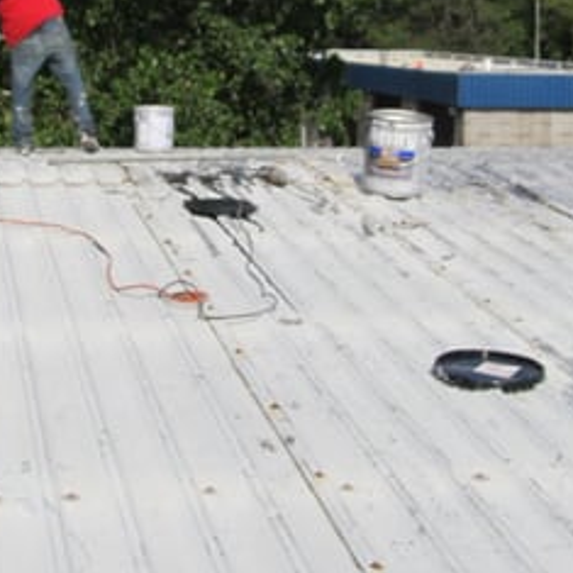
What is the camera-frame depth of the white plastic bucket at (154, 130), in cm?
932.0
